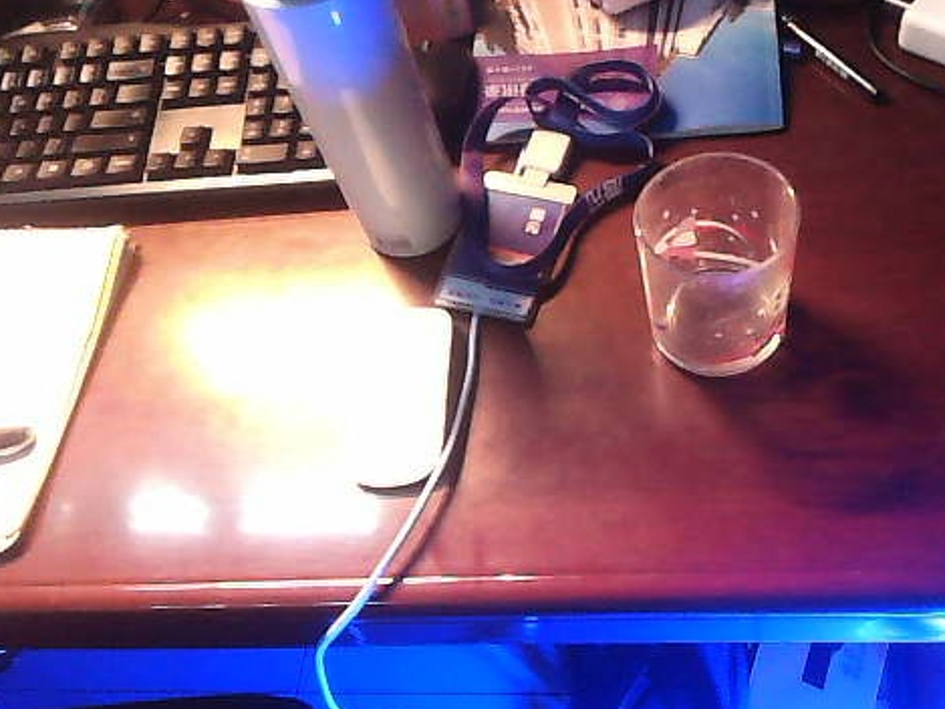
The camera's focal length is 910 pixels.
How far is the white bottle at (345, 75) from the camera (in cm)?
45.9
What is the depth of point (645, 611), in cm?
44.1
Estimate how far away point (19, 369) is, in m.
0.539
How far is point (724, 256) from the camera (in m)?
0.488
